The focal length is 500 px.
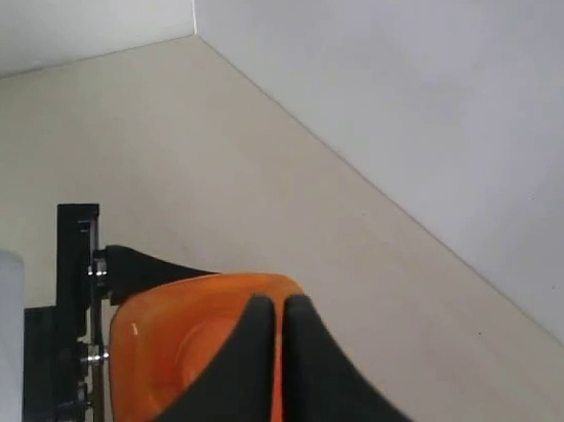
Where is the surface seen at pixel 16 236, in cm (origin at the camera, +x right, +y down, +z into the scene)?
(-26.2, 2.5, 50.7)

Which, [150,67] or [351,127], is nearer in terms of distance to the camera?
[351,127]

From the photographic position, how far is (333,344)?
0.094 m

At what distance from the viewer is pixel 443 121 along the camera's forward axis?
0.454m

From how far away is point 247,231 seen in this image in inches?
20.83

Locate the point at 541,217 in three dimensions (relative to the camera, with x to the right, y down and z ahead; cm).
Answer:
(20.8, 0.5, 40.7)

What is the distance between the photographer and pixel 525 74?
0.369 m

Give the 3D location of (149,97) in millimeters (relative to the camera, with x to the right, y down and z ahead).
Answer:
(-190, -162, 723)

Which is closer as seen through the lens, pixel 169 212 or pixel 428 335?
pixel 428 335

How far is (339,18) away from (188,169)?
0.242 m

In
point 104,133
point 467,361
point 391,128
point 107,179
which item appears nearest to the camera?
point 467,361

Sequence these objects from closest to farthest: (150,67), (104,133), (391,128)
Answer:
1. (391,128)
2. (104,133)
3. (150,67)

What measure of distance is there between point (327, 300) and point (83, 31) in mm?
520

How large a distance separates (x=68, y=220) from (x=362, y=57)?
0.359m

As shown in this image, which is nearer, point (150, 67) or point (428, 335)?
point (428, 335)

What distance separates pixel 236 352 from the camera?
0.294ft

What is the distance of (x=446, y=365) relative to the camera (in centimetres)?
42.7

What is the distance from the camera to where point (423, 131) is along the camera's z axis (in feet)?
1.576

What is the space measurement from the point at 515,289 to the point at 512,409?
112 millimetres

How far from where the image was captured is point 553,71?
34.9cm

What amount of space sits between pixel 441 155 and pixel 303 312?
1.315ft

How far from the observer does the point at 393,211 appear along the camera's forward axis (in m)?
0.564

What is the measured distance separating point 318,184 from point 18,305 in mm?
431
